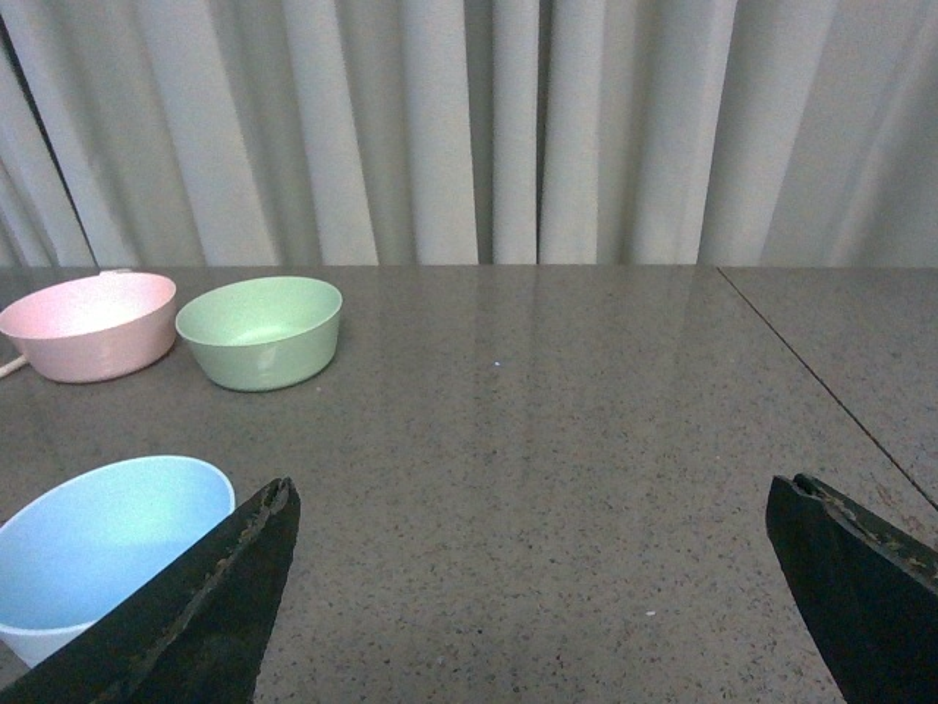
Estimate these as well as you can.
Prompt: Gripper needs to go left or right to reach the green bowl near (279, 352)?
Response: Left.

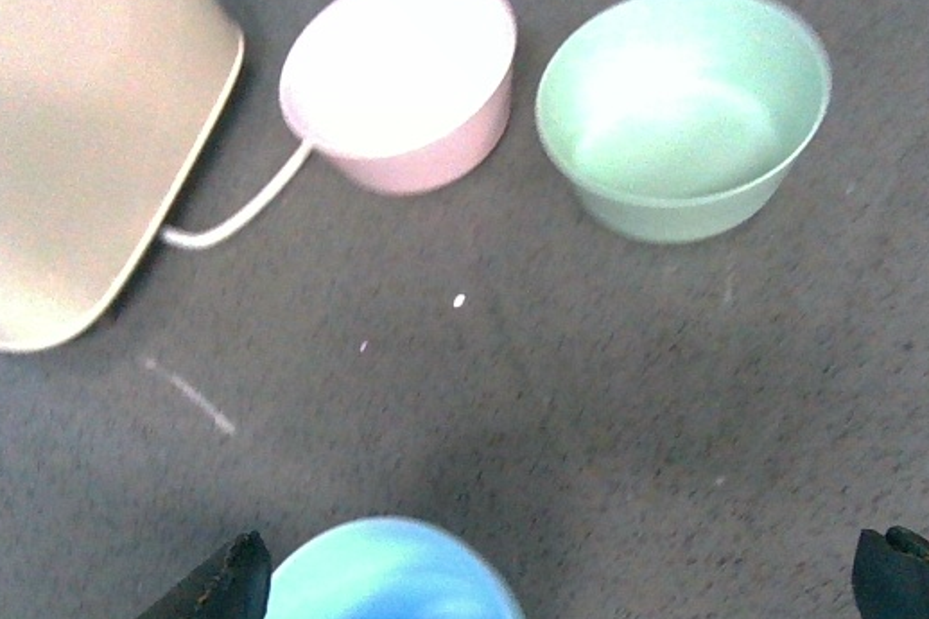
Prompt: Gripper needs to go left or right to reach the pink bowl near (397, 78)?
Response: Left.

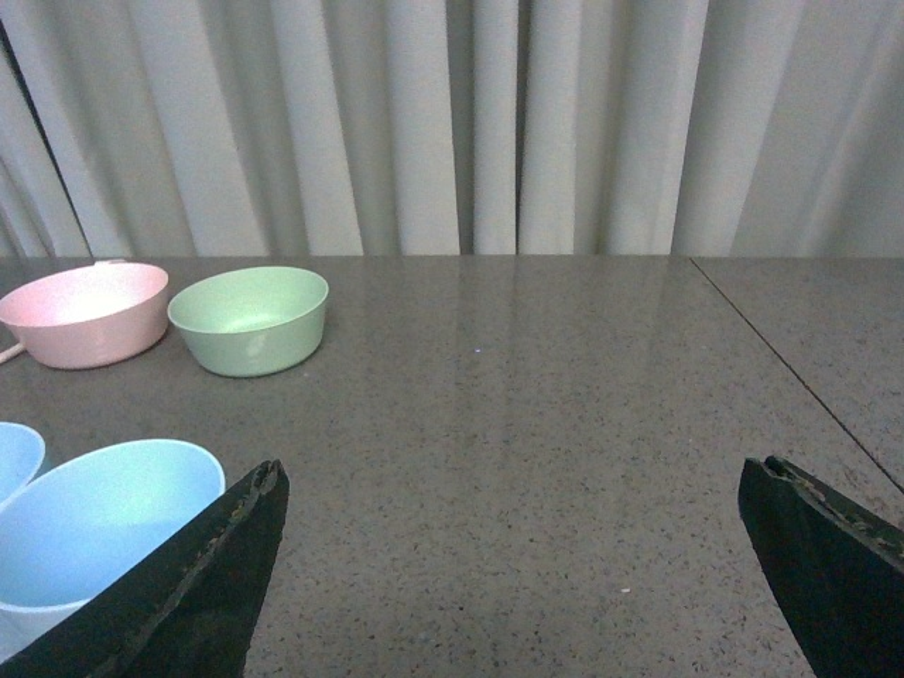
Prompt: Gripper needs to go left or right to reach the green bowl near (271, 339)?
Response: Left.

